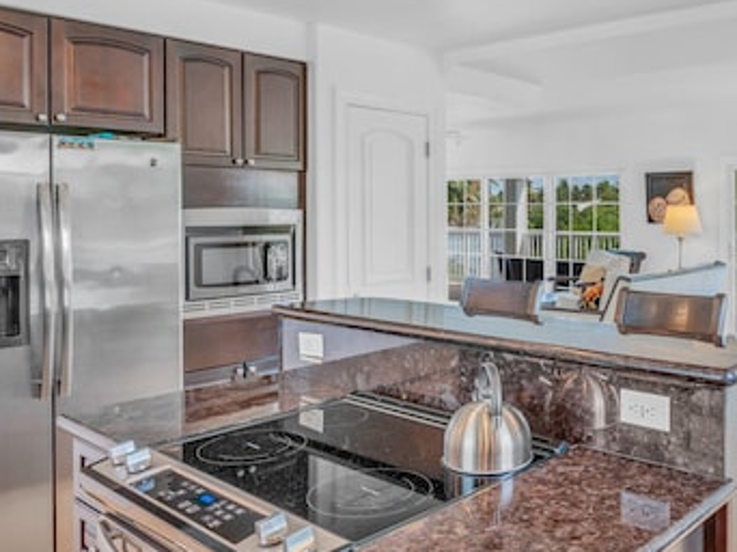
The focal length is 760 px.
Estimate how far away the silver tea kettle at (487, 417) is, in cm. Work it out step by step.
Edges: (487, 360), (487, 477)
True size ≈ 24.6 cm
Apparent size = 477 − 360 = 117 px
Depth = focal length × true size / apparent size = 760 × 24.6 / 117 = 159.8 cm
